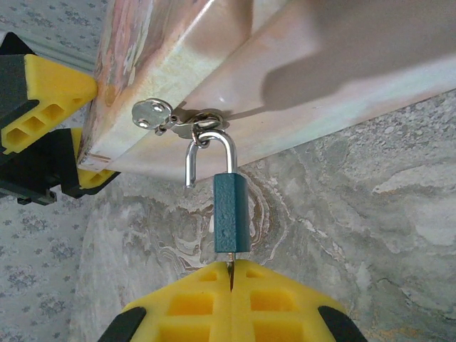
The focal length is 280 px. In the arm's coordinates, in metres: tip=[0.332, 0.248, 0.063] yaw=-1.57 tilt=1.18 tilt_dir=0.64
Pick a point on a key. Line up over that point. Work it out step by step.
Key: at (229, 264)
Going straight down, the gripper lands at: (323, 276)
Offset right in the image ≈ 0.007 m, after correcting for the viewing angle (in raw pixels, the point is left of the landing spot)
Offset up in the image ≈ 0.003 m
Image right, in the arm's axes = (cos(yaw), sin(yaw)) = (cos(-1.57), sin(-1.57)) = (0.001, -1.000)
Image up, in the arm's axes = (-sin(yaw), cos(yaw)) = (1.000, 0.001)
Move = offset right · image right + offset up · image up = 0.007 · (0.001, -1.000) + 0.003 · (1.000, 0.001) = (0.003, -0.007) m
New position = tip + move = (0.332, 0.248) + (0.003, -0.007) = (0.335, 0.241) m
Length of the move = √(0.003² + (-0.007)²) = 0.008 m
Lined up to begin with (within 0.02 m)? 0.008 < 0.02, so yes
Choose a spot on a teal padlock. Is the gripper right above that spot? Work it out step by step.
Teal padlock: at (231, 214)
Going straight down, the gripper lands at: (323, 276)
Offset right in the image ≈ 0.013 m, after correcting for the viewing angle (in raw pixels, the point is left of the landing spot)
Offset up in the image ≈ 0.017 m
Image right, in the arm's axes = (cos(yaw), sin(yaw)) = (cos(-1.57), sin(-1.57)) = (0.001, -1.000)
Image up, in the arm's axes = (-sin(yaw), cos(yaw)) = (1.000, 0.001)
Move = offset right · image right + offset up · image up = 0.013 · (0.001, -1.000) + 0.017 · (1.000, 0.001) = (0.017, -0.013) m
New position = tip + move = (0.332, 0.248) + (0.017, -0.013) = (0.349, 0.235) m
Length of the move = √(0.017² + (-0.013)²) = 0.021 m
Lined up (within 0.02 m)? 0.021 ≥ 0.02, so no
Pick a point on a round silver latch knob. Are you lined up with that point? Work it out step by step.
Round silver latch knob: at (151, 112)
Going straight down, the gripper lands at: (323, 276)
Offset right in the image ≈ -0.004 m
Offset up in the image ≈ 0.055 m
Image right, in the arm's axes = (cos(yaw), sin(yaw)) = (cos(-1.57), sin(-1.57)) = (0.001, -1.000)
Image up, in the arm's axes = (-sin(yaw), cos(yaw)) = (1.000, 0.001)
Move = offset right · image right + offset up · image up = -0.004 · (0.001, -1.000) + 0.055 · (1.000, 0.001) = (0.055, 0.004) m
New position = tip + move = (0.332, 0.248) + (0.055, 0.004) = (0.387, 0.252) m
Length of the move = √(0.055² + 0.004²) = 0.055 m
Lined up (within 0.02 m)? 0.055 ≥ 0.02, so no
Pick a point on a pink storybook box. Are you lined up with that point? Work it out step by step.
Pink storybook box: at (213, 63)
Going straight down, the gripper lands at: (323, 276)
Offset right in the image ≈ 0.031 m, after correcting for the viewing angle (in raw pixels, the point is left of the landing spot)
Offset up in the image ≈ 0.053 m
Image right, in the arm's axes = (cos(yaw), sin(yaw)) = (cos(-1.57), sin(-1.57)) = (0.001, -1.000)
Image up, in the arm's axes = (-sin(yaw), cos(yaw)) = (1.000, 0.001)
Move = offset right · image right + offset up · image up = 0.031 · (0.001, -1.000) + 0.053 · (1.000, 0.001) = (0.053, -0.031) m
New position = tip + move = (0.332, 0.248) + (0.053, -0.031) = (0.385, 0.217) m
Length of the move = √(0.053² + (-0.031)²) = 0.061 m
Lined up (within 0.02 m)? 0.061 ≥ 0.02, so no
